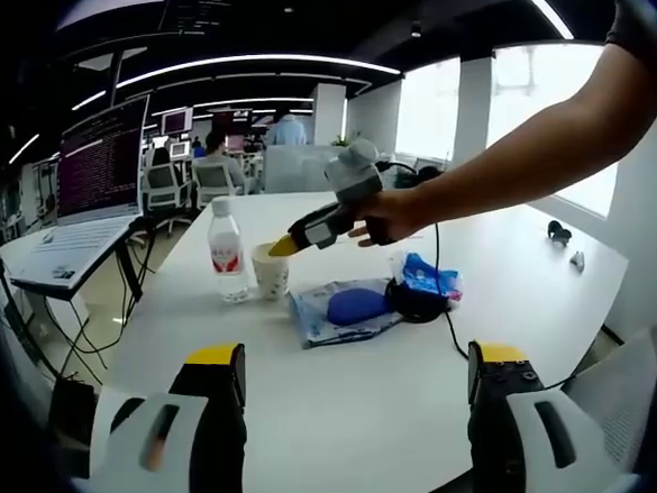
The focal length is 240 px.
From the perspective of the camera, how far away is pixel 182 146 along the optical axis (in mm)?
2703

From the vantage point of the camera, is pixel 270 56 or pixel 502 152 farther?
pixel 270 56

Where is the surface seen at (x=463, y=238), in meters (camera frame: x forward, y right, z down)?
(0.692, 0.440, -0.026)

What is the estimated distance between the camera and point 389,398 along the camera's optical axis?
23.3 cm

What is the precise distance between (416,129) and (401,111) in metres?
0.665

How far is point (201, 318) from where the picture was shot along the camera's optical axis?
342 millimetres

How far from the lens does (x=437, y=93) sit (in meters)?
3.043

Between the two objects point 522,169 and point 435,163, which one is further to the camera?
point 435,163

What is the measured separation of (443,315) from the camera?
1.203 ft

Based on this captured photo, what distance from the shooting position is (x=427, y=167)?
2.495 meters

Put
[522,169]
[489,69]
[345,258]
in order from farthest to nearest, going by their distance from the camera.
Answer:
[489,69] → [345,258] → [522,169]

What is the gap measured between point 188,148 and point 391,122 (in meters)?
3.924

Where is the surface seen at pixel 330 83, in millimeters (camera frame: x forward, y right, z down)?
(4760, -32, -3901)

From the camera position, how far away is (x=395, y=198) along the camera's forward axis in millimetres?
287

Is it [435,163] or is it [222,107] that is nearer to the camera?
[435,163]

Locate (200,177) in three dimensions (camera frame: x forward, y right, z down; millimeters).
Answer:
(2199, -1374, -717)

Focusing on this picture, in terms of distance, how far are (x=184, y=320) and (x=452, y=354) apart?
1.385 feet

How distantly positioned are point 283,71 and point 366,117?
2.399m

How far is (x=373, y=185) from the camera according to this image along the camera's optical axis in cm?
29.3

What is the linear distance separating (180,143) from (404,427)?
372.4cm

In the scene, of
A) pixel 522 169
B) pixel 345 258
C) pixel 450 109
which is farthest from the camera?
pixel 450 109

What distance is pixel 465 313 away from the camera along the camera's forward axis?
14.37 inches

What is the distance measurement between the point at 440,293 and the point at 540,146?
0.286 meters
